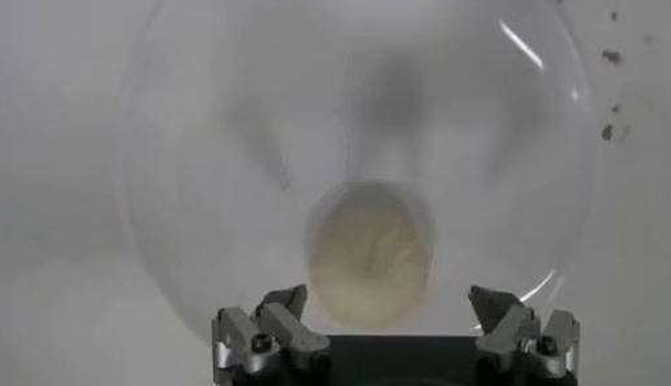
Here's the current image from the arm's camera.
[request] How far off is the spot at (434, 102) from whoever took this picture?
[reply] 30 centimeters
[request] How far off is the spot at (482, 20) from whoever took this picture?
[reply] 28 centimeters
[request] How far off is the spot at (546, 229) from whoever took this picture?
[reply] 30 centimeters
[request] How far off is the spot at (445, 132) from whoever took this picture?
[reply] 30 centimeters
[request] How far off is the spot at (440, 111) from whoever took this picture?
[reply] 30 centimeters
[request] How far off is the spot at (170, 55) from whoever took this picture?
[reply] 28 centimeters
